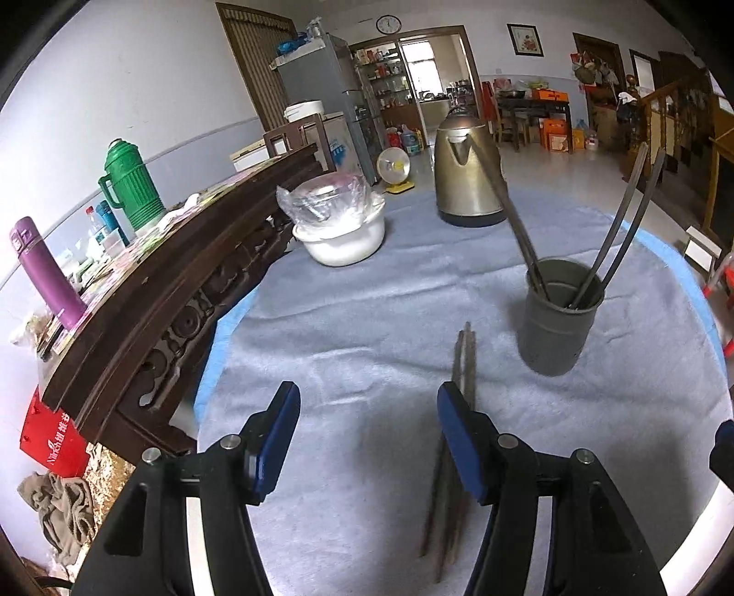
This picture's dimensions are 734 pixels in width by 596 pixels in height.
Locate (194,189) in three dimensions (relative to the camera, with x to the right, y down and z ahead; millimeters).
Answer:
(-1062, -783, 1391)

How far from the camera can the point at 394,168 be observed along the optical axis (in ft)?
7.480

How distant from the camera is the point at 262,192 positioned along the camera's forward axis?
0.610m

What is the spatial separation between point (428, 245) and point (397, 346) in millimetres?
233

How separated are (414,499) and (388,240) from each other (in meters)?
0.462

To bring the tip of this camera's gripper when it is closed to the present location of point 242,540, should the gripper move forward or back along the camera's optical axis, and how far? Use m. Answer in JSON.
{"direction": "back", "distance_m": 0.089}

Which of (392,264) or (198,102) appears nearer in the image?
(392,264)

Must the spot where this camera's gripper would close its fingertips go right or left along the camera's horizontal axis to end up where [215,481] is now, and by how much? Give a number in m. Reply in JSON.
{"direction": "left", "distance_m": 0.040}

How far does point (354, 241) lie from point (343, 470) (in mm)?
359

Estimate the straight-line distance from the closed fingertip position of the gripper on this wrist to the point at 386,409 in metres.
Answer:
0.168

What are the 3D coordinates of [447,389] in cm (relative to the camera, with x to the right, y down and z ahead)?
(3.4, 3.1, 11.0)

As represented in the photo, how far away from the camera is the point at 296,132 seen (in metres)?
1.319

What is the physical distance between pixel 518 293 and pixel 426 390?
0.191 metres

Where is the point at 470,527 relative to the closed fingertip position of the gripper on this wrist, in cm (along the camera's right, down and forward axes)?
(8.7, 14.2, 4.2)

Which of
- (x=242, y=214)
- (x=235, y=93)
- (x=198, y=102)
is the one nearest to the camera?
(x=242, y=214)

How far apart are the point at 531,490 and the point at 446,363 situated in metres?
0.256

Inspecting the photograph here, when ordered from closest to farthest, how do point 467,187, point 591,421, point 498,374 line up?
point 591,421
point 498,374
point 467,187

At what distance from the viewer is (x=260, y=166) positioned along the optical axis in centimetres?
70.0

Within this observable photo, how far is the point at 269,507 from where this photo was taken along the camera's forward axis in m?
0.229

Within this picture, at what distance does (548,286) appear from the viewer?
0.814ft

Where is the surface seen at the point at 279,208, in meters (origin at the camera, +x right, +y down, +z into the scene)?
(-0.228, -0.282, 0.686)

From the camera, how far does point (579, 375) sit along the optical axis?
235 mm

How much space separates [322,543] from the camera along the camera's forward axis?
7.61 inches

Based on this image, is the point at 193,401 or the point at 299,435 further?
the point at 193,401

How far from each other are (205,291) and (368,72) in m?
4.519

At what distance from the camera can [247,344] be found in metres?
0.414
